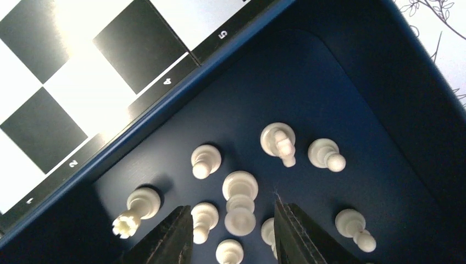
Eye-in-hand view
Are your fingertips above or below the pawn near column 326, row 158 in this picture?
The fingertips appear below the pawn near column 326, row 158 in the picture.
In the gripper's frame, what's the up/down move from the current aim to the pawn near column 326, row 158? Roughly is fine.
Estimate: 12 millimetres up.
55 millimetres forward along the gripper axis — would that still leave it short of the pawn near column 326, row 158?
no
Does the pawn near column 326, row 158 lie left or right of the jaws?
For the pawn near column 326, row 158, it's right.
